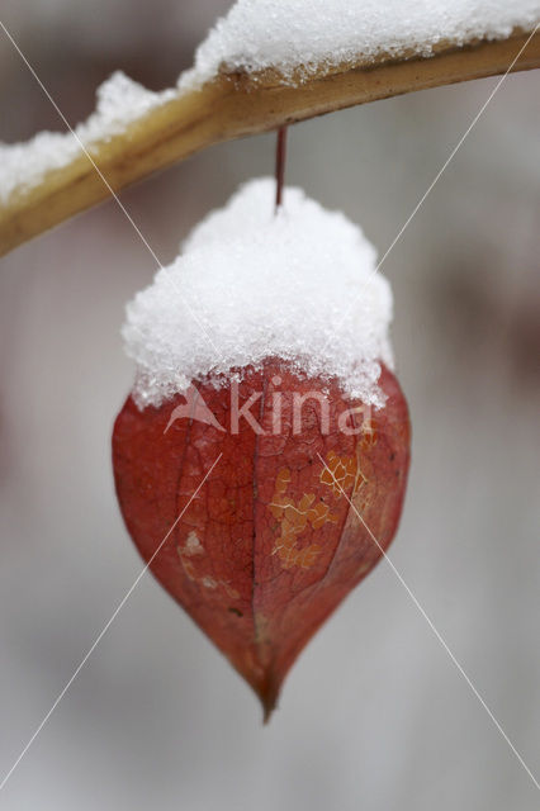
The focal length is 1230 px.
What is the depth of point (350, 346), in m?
0.168
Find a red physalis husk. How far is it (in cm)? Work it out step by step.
Position in the image: (263, 508)
Opposite edges: (202, 627), (326, 382)
Size in pixels = sqrt((326 - 202)**2 + (627 - 382)**2) = 275 px
Actual size ~ 3.8 cm
Depth = focal length * actual size / size in pixels = 1230 * 3.8 / 275 = 17.0 cm
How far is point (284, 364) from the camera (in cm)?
16.5
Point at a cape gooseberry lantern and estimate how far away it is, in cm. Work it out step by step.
Position in the image: (261, 426)
Opposite edges: (265, 715), (269, 179)
Size in pixels = sqrt((269 - 265)**2 + (715 - 179)**2) = 536 px
Actual size ~ 7.4 cm
Depth = focal length * actual size / size in pixels = 1230 * 7.4 / 536 = 17.0 cm
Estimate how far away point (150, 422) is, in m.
0.171
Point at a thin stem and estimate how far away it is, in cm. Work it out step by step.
Position in the image: (280, 166)
Opposite edges: (276, 212), (282, 127)
Size in pixels = sqrt((282 - 276)**2 + (212 - 127)**2) = 85 px
Actual size ~ 1.2 cm
Depth = focal length * actual size / size in pixels = 1230 * 1.2 / 85 = 17.4 cm
